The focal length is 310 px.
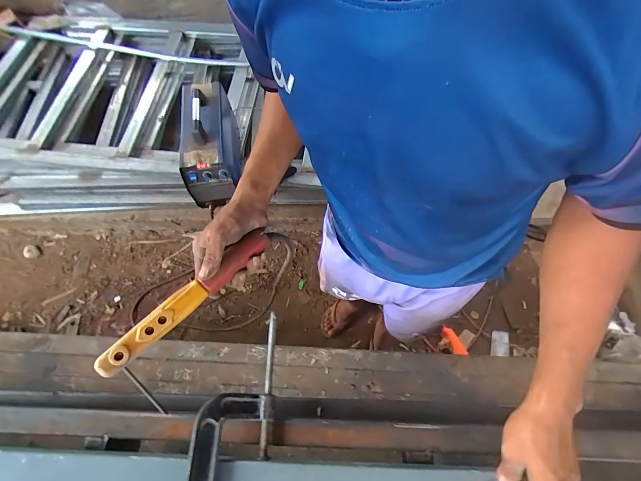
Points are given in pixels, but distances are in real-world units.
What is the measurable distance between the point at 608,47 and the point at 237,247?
0.386m

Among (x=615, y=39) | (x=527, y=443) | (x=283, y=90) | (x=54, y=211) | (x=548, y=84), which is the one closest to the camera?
(x=615, y=39)

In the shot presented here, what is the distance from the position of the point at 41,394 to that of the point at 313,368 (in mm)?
504

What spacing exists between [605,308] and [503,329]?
1.154m

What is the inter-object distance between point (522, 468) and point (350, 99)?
0.443 m

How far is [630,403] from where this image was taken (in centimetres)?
63.5

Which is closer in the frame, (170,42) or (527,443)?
(527,443)

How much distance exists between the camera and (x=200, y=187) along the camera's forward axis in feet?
3.382

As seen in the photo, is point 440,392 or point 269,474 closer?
point 269,474

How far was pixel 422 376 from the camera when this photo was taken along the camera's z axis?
65.4cm

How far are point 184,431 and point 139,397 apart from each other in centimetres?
10.2

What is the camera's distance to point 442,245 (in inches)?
15.71

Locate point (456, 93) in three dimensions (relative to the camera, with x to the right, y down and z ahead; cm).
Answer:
(8.6, -9.3, 19.6)

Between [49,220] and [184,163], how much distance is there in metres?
1.007

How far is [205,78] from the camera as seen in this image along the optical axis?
5.254ft

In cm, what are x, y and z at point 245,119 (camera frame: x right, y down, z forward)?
(-32.9, -53.1, 135.9)

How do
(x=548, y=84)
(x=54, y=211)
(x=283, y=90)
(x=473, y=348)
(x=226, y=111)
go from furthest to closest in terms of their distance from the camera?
(x=54, y=211) > (x=473, y=348) > (x=226, y=111) > (x=283, y=90) > (x=548, y=84)

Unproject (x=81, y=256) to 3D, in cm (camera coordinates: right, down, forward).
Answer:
(-119.9, 8.0, 156.0)

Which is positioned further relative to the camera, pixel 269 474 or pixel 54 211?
pixel 54 211

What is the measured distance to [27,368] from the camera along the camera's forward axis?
26.35 inches

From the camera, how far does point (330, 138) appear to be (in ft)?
0.967

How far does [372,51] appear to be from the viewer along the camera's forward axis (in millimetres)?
203

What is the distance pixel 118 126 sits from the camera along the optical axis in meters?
1.466
